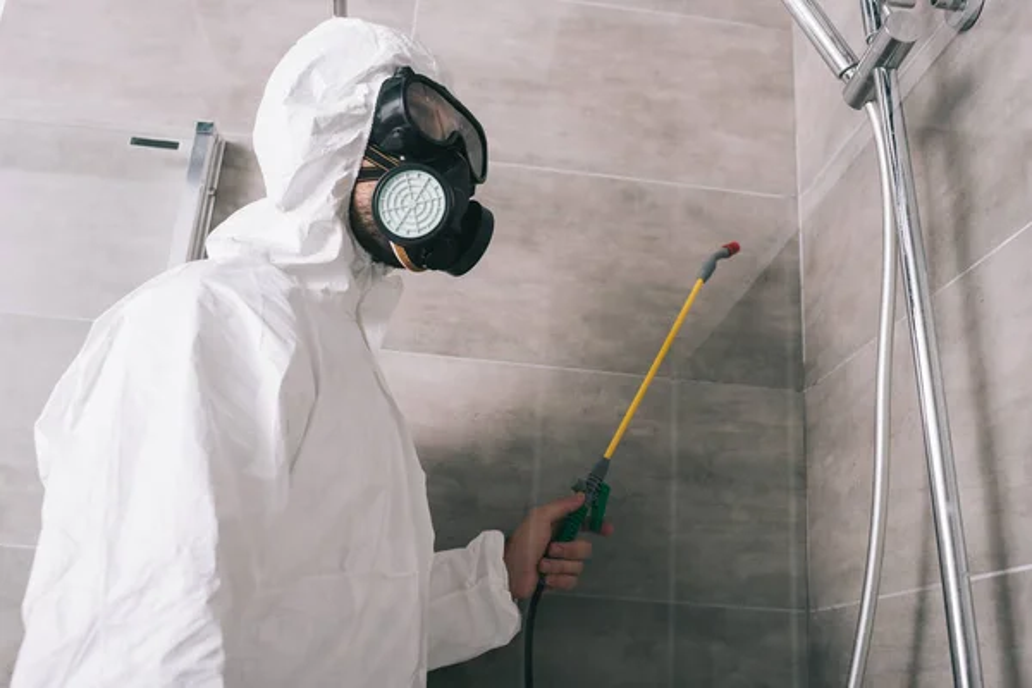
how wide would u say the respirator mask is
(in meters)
Side to side, the width of the respirator mask is about 0.14 m.
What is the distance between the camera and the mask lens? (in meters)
From the lens, the mask lens is about 1.45 m away.
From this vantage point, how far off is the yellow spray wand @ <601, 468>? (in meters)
Seen from the camera, the yellow spray wand @ <601, 468> lies at a depth of 1.57 m.
